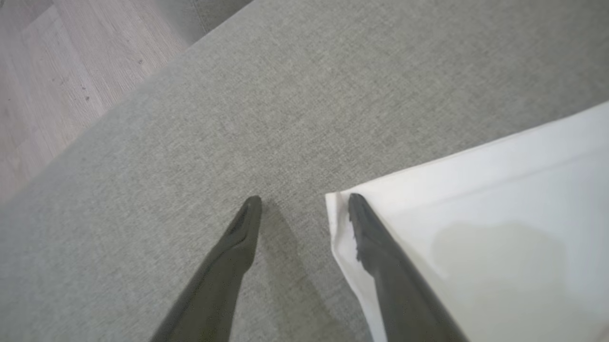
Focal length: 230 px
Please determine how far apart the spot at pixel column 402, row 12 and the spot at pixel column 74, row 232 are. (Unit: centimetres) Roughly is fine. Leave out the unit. 21
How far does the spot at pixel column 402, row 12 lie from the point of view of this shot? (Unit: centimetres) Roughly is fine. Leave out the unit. 11
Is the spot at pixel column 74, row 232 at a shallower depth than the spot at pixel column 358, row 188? No
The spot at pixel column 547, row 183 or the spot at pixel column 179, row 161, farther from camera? spot at pixel column 179, row 161
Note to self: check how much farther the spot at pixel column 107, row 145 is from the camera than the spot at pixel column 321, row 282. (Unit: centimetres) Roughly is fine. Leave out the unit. 3
